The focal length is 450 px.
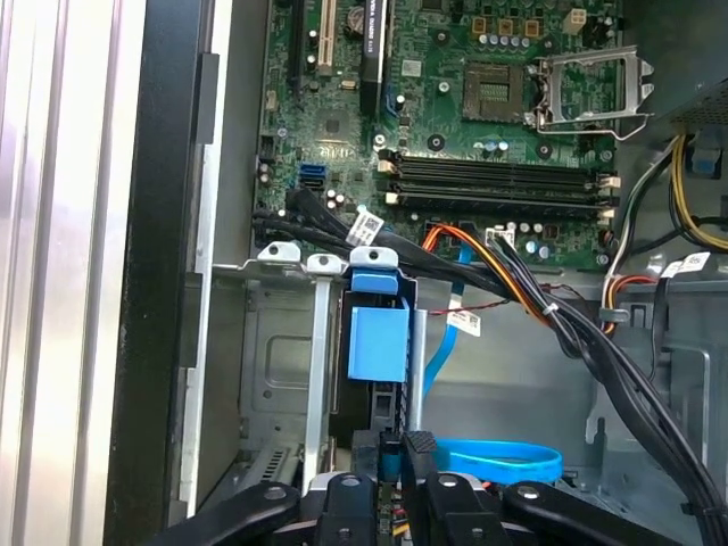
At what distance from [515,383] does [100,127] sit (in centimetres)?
35.2

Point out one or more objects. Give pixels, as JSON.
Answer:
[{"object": "blue flat cable", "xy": [499, 461]}]

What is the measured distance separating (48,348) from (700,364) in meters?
0.403

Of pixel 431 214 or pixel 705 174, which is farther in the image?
pixel 705 174

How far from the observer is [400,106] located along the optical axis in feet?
0.995

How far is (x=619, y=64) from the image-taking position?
298mm

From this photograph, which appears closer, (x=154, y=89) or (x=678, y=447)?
(x=154, y=89)

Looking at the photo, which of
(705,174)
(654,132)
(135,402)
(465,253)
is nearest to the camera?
(135,402)

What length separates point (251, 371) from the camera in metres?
0.313

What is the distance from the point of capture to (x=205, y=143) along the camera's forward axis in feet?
0.500

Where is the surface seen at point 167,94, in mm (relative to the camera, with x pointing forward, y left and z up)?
(147, 64, 61)

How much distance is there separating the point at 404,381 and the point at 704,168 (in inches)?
11.86

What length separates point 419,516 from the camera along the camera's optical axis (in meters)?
0.114

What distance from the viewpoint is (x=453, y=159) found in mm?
302

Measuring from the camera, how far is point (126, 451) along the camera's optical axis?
0.469 ft

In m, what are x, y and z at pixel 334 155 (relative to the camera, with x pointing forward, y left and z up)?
(0.306, 0.018, 0.084)

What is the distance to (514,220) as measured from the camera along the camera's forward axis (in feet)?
0.989

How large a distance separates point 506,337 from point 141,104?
10.59 inches
